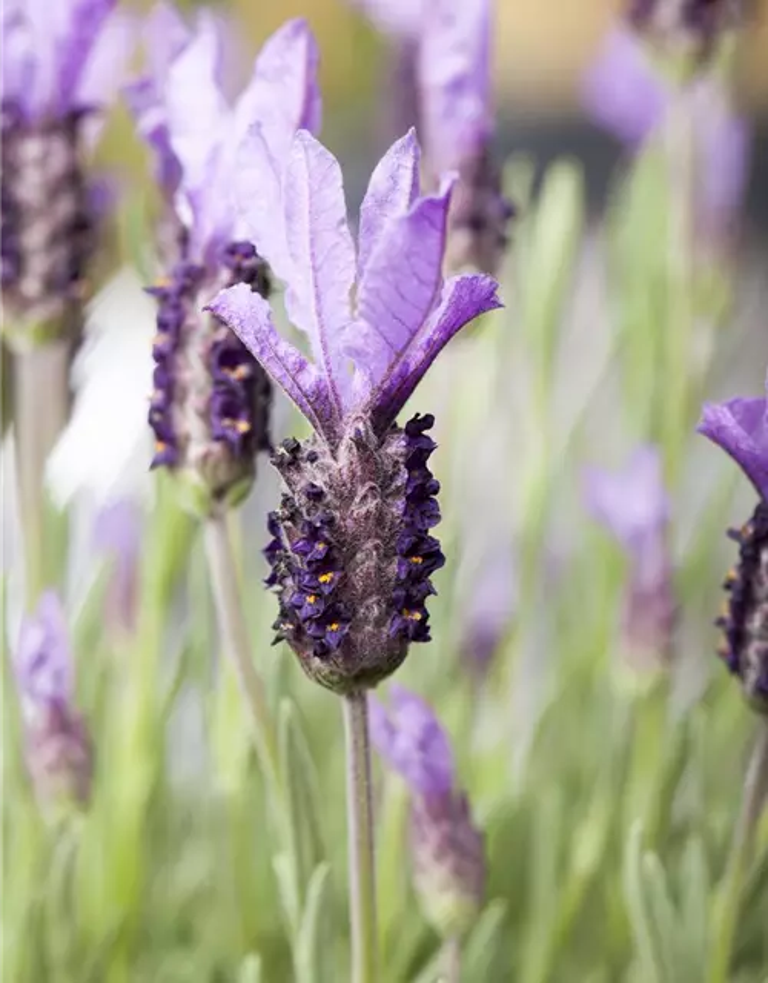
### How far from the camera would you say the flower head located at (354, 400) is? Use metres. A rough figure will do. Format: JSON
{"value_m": 0.19}

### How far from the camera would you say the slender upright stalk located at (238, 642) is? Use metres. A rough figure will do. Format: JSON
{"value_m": 0.23}

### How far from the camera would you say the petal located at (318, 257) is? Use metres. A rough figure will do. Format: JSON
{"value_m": 0.19}

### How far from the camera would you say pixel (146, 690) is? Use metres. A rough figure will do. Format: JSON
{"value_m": 0.30}

